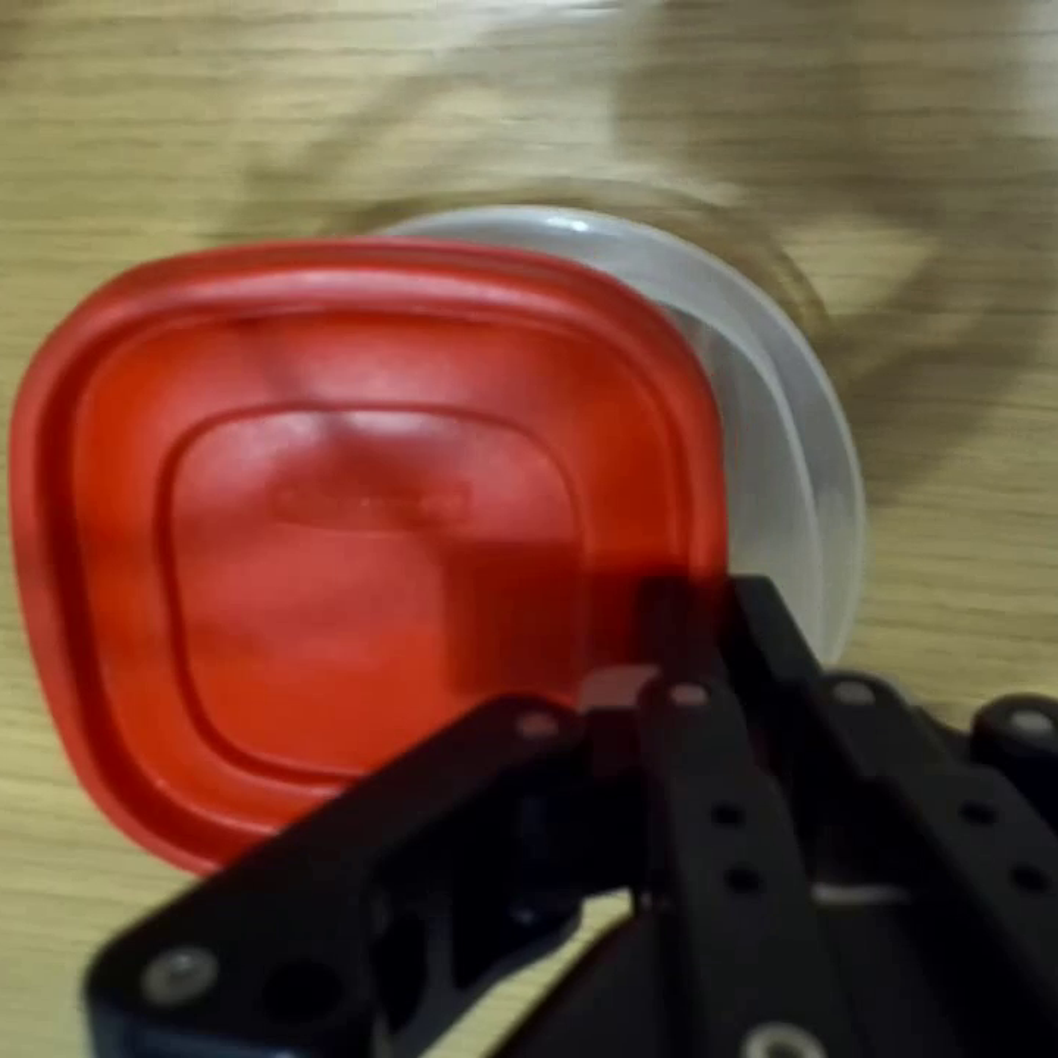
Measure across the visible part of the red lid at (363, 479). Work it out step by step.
Physical span ≈ 11.7 cm
Endpoints: (29, 636), (676, 334)
Apparent span = sqrt((676 - 29)^2 + (636 - 334)^2) = 714 px
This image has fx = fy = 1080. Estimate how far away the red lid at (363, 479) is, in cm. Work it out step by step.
Depth = focal length * physical span / apparent span = 1080 * 11.7 / 714 = 17.7 cm
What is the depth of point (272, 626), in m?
0.181
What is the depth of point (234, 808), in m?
0.192
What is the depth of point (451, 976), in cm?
11.0
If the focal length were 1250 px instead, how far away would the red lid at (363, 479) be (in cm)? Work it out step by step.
Depth = focal length * physical span / apparent span = 1250 * 11.7 / 714 = 20.5 cm
